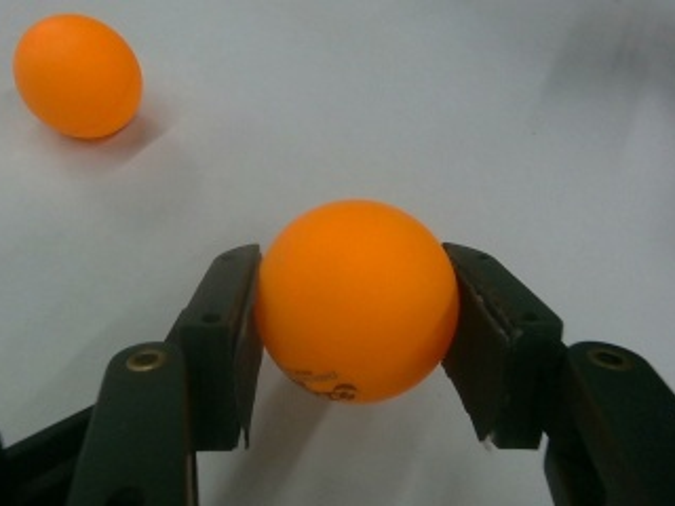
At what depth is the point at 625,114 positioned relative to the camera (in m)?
0.239

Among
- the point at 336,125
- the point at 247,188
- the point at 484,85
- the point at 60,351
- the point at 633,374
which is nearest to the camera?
the point at 633,374

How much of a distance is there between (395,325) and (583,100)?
22.4 cm

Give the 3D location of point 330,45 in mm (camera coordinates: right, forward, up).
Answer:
(-4, 225, 102)

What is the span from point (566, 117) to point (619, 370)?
0.195 m

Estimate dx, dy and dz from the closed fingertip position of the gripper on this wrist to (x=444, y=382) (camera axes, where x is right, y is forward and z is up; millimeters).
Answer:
(29, 22, -30)

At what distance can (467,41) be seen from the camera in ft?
0.825

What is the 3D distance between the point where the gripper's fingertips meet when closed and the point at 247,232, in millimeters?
52

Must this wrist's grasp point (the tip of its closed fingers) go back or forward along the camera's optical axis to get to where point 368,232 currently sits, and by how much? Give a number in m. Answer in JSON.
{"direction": "back", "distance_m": 0.043}

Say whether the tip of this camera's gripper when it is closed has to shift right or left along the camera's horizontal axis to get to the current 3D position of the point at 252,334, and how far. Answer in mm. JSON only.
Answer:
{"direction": "left", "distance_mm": 18}

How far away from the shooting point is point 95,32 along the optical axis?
0.141 m

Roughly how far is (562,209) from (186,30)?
185 millimetres

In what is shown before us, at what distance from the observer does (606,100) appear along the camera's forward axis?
0.797 feet

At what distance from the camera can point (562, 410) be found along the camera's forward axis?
0.069 meters

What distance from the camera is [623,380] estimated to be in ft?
0.207

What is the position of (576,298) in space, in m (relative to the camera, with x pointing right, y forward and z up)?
(0.083, 0.165, -0.016)

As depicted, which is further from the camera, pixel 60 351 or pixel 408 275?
pixel 60 351

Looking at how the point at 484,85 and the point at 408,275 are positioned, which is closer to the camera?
the point at 408,275

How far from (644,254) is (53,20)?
0.226 metres

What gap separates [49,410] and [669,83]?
327 millimetres

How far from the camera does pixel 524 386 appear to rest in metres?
0.071

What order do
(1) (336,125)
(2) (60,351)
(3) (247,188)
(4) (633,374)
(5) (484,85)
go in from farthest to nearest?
1. (5) (484,85)
2. (1) (336,125)
3. (3) (247,188)
4. (2) (60,351)
5. (4) (633,374)

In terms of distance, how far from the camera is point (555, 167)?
204 mm

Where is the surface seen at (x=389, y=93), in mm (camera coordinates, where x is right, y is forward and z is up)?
(23, 211, 73)

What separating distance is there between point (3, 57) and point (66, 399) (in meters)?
0.152

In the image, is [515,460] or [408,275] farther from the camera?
[515,460]

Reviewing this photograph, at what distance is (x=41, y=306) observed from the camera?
0.124 m
